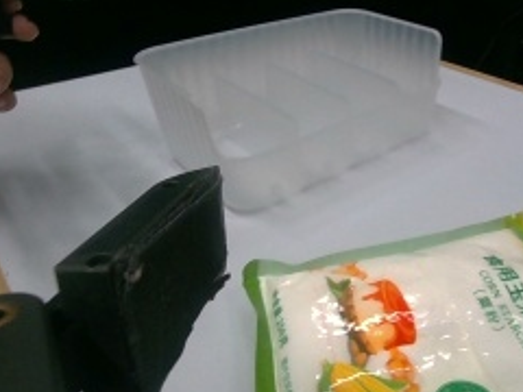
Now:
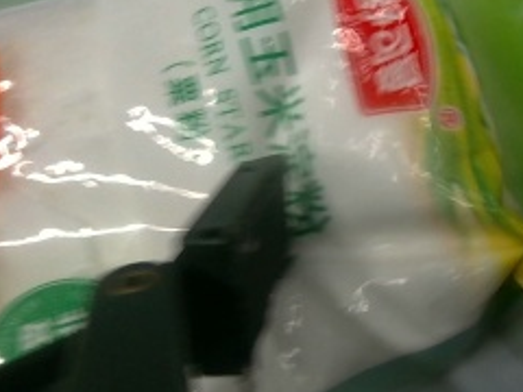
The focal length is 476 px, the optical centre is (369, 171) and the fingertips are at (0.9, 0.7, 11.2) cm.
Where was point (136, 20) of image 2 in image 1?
[449, 271]
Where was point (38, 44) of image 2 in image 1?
[408, 279]
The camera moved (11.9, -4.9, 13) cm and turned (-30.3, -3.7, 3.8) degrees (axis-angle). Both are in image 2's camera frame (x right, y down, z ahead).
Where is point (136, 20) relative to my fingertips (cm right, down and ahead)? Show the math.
In image 1: (449, 271)
Lens distortion: small
Without the rotation = (449, 271) rotated by (30.3, 3.7, -3.8) degrees = (483, 5)
Disparity in x = 483 - 136 = 347 px
Pixels from centre = 483 - 369 = 114 px
Depth = (focal length * move right - pixels from centre * move ahead) / disparity = (476 * 11.9 - 114 * 13) / 347 = (5664.4 - 1482) / 347 = 4182.4 / 347 = 12.1 cm
Right of the camera = (x - centre x) * depth / focal length = (136 - 369) * 12.1 / 476 = -5.9 cm
Down from the camera = (y - centre y) * depth / focal length = (20 - 171) * 12.1 / 476 = -3.8 cm
Offset = (right, down, depth) - fingertips = (-5.9, -3.8, 12.1) - (0.9, 0.7, 11.2) = (-6.8, -4.5, 0.9) cm
Would the fingertips close on that exact spot? no
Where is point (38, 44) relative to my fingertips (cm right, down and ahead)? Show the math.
In image 1: (408, 279)
Lens distortion: small
Without the rotation = (408, 279) rotated by (30.3, 3.7, -3.8) degrees = (440, 17)
Disparity in x = 440 - 38 = 402 px
Pixels from centre = 440 - 369 = 71 px
Depth = (focal length * move right - pixels from centre * move ahead) / disparity = (476 * 11.9 - 71 * 13) / 402 = (5664.4 - 923) / 402 = 4741.4 / 402 = 11.8 cm
Right of the camera = (x - centre x) * depth / focal length = (38 - 369) * 11.8 / 476 = -8.2 cm
Down from the camera = (y - centre y) * depth / focal length = (44 - 171) * 11.8 / 476 = -3.1 cm
Offset = (right, down, depth) - fingertips = (-8.2, -3.1, 11.8) - (0.9, 0.7, 11.2) = (-9.1, -3.8, 0.6) cm
Would the fingertips close on that exact spot? no
